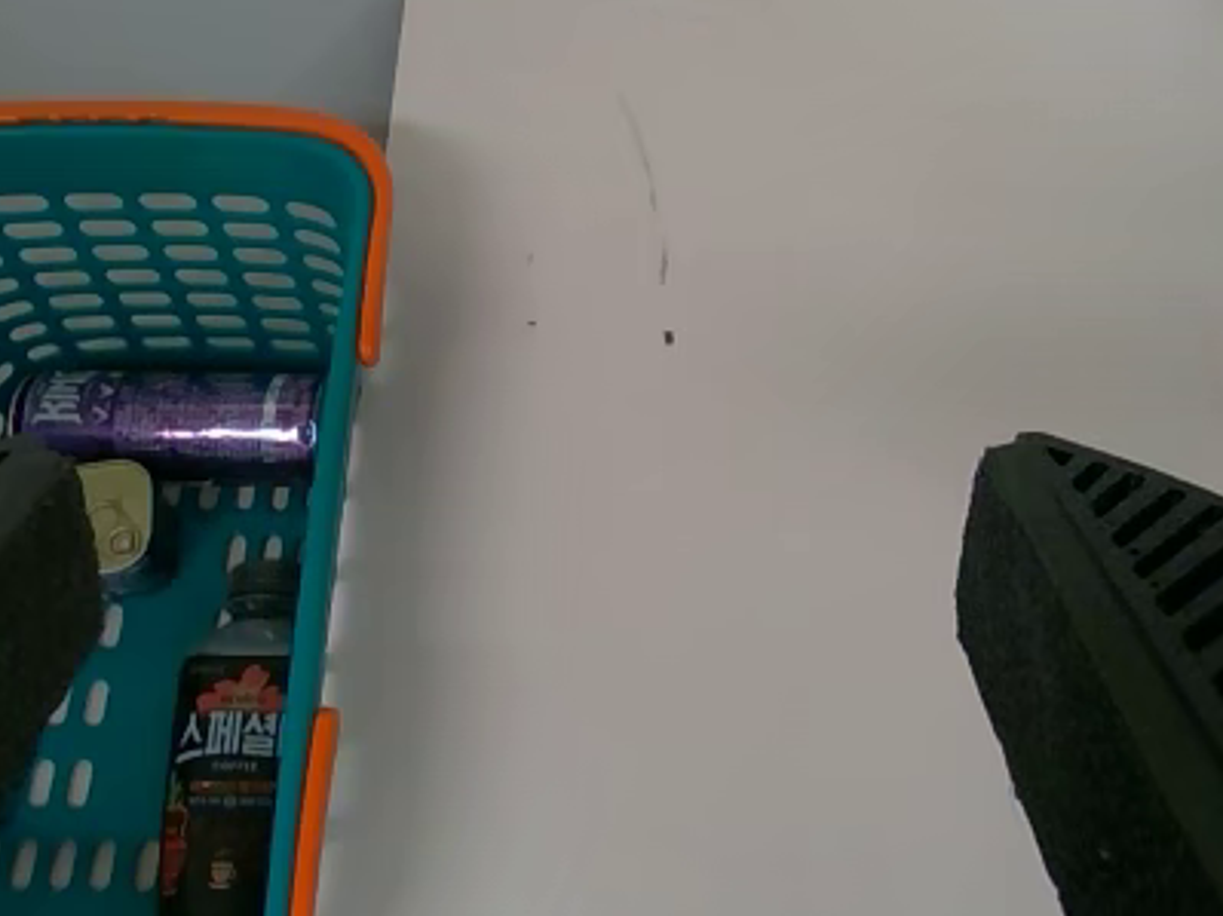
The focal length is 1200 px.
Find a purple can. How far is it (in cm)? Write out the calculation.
Position in the image: (194, 427)
Endpoints: (163, 375), (163, 473)
Size in the image = 473 - 375 = 98 px
Real size ≈ 4.8 cm
Depth = focal length × real size / size in the image = 1200 × 4.8 / 98 = 58.8 cm
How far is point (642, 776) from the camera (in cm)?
42.1
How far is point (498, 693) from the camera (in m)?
0.43
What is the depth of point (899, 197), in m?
0.53
